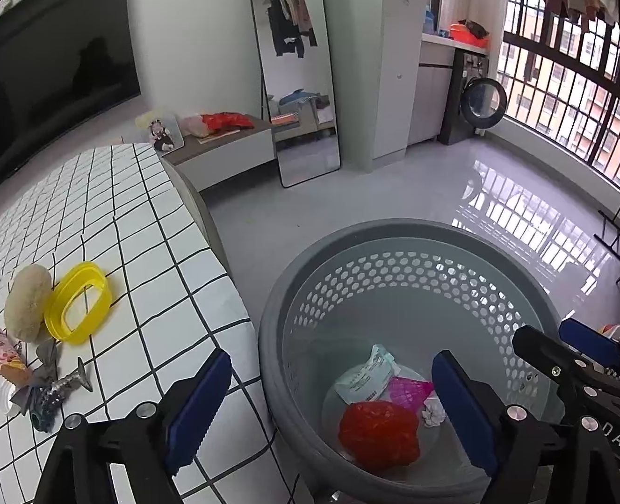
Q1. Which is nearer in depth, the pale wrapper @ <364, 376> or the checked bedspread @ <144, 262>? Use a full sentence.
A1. In this photo, of the pale wrapper @ <364, 376> and the checked bedspread @ <144, 262>, the one closer to the camera is the checked bedspread.

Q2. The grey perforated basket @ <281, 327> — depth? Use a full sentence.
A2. The estimated depth of the grey perforated basket @ <281, 327> from the camera is 204 mm.

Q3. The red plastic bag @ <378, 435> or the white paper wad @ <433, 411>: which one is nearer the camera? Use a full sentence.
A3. For the red plastic bag @ <378, 435> versus the white paper wad @ <433, 411>, closer to the camera is the red plastic bag.

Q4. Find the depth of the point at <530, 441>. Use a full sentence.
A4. The distance between the camera and the point at <530, 441> comes out to 46 mm.

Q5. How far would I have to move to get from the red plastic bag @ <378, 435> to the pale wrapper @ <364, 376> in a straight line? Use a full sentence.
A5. The actual distance between the red plastic bag @ <378, 435> and the pale wrapper @ <364, 376> is close to 103 mm.

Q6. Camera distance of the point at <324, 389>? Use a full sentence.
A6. The point at <324, 389> has a depth from the camera of 353 mm.

